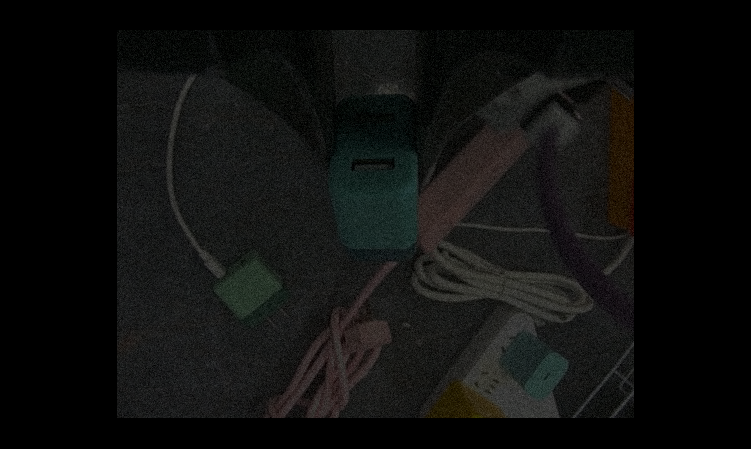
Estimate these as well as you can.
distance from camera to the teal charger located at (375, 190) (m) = 0.124
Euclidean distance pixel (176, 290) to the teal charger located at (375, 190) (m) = 0.263
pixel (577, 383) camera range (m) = 0.500
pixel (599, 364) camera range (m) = 0.504
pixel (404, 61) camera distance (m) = 0.334
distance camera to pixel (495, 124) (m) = 0.215
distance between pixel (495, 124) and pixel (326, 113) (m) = 0.134
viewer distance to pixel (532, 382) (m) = 0.365
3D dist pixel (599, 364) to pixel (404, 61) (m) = 0.408
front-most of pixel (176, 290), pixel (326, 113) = pixel (326, 113)
